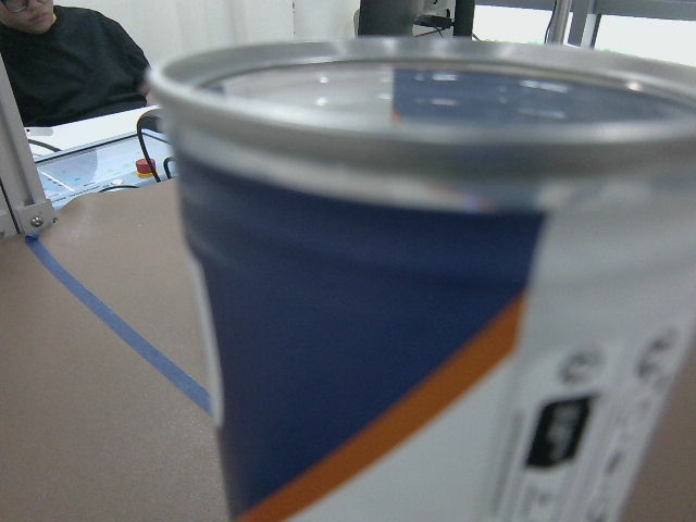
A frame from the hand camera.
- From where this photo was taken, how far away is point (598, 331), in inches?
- approx. 5.8 inches
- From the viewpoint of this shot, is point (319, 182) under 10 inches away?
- yes
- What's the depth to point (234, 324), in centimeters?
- approx. 13.7 centimeters
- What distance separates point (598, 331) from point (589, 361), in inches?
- approx. 0.4 inches
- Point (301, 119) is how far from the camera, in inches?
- approx. 5.2 inches
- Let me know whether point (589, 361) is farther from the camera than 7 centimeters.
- yes
